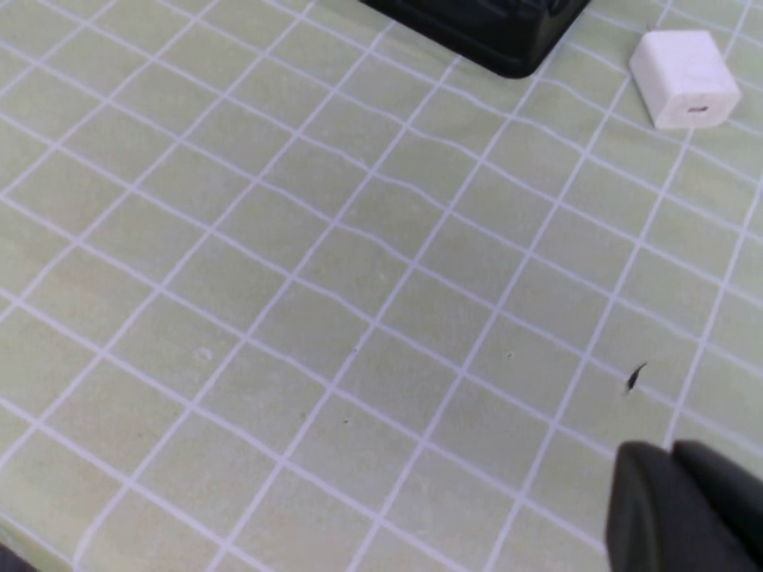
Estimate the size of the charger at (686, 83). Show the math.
Actual size: about 6.4 cm
Edges: (663, 30), (705, 127)
Size in the image = sqrt((705 - 663)^2 + (127 - 30)^2) = 106 px
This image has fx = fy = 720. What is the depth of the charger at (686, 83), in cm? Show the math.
Distance from the camera = focal length * actual size / size in the image = 720 * 6.4 / 106 = 43.5 cm
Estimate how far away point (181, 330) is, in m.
0.333
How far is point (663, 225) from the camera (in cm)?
40.1
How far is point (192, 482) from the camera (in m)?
0.300
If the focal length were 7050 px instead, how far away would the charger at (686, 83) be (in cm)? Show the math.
Distance from the camera = focal length * actual size / size in the image = 7050 * 6.4 / 106 = 425.7 cm
